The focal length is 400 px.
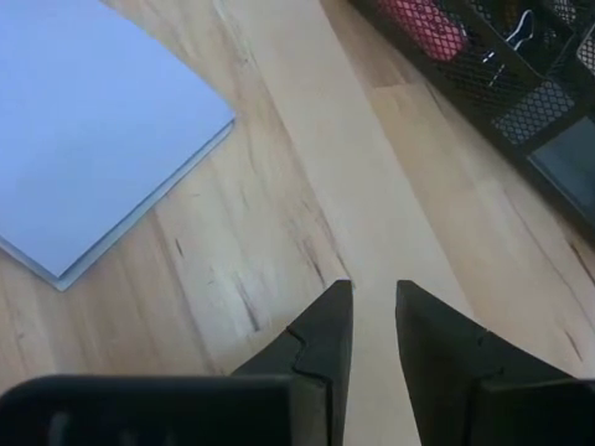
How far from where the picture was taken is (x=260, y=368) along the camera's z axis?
61 mm

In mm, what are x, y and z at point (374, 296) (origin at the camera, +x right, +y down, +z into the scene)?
(28, 26, 141)

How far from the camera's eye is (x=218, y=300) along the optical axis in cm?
12.4

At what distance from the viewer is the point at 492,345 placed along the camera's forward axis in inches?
2.58

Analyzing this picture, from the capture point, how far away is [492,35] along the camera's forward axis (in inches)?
6.43

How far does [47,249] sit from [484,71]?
0.179 metres

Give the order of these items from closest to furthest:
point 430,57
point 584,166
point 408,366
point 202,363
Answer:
point 408,366 → point 202,363 → point 430,57 → point 584,166

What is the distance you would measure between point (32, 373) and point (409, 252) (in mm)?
121

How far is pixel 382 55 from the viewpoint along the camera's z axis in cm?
18.9

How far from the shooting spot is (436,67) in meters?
0.186

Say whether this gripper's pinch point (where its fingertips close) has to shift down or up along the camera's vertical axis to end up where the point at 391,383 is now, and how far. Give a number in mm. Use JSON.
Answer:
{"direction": "down", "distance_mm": 35}

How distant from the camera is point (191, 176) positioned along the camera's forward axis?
0.135 metres

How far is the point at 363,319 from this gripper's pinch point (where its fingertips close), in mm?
32

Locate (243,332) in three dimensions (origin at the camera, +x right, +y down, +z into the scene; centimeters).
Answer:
(-1.6, 3.3, 12.3)

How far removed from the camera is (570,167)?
207 millimetres

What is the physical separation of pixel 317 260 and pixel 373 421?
5.5 centimetres

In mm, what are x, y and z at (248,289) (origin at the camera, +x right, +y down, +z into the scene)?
(-15, 21, 128)

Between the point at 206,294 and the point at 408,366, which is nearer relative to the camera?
the point at 408,366

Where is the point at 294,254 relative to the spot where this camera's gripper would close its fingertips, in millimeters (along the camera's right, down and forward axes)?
(-22, -8, 29)

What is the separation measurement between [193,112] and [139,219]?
0.042 metres

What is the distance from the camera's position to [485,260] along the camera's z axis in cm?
16.4

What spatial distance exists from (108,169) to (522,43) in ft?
0.610

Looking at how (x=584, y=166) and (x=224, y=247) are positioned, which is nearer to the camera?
(x=224, y=247)

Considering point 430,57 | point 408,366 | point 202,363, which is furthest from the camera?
point 430,57

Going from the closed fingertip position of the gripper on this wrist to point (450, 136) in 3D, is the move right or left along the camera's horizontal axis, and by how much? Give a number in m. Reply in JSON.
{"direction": "right", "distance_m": 0.051}

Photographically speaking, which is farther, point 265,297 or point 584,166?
point 584,166

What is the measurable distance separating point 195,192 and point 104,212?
0.027m
